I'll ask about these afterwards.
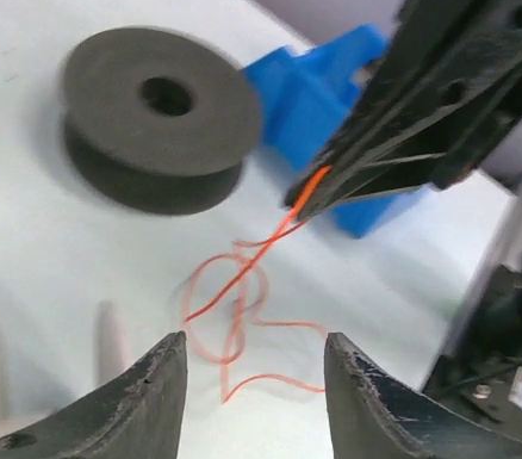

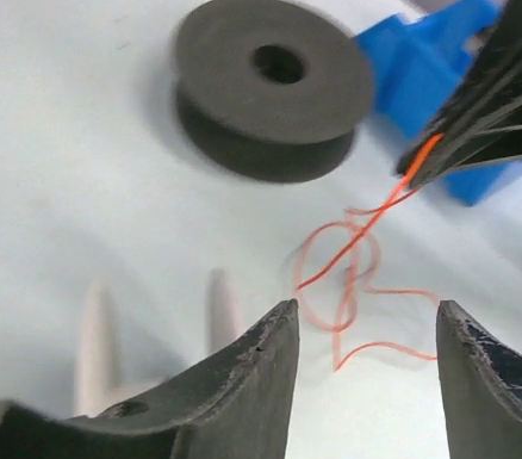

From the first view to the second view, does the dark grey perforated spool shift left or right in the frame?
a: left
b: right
b

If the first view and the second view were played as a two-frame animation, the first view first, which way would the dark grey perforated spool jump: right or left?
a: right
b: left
a

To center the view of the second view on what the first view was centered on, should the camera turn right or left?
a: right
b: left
a

